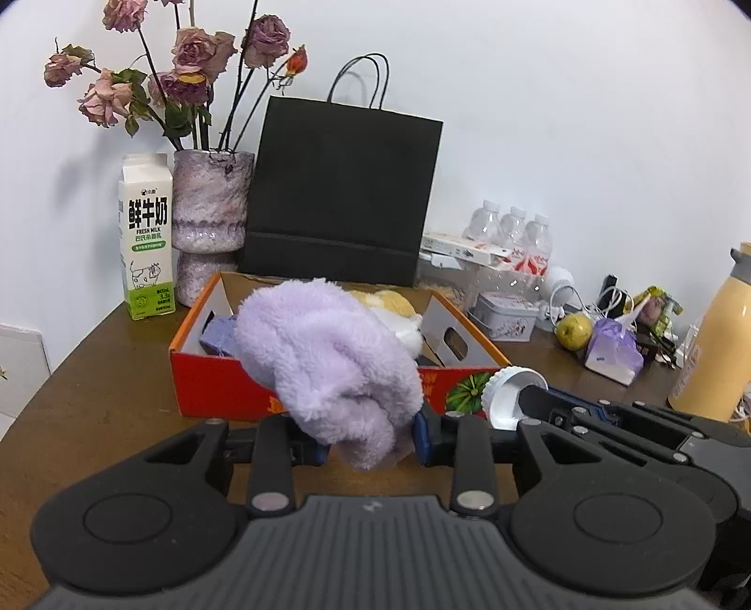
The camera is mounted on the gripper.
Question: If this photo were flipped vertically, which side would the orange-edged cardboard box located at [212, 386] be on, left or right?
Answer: left

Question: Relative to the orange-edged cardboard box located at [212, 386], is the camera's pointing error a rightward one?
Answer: yes

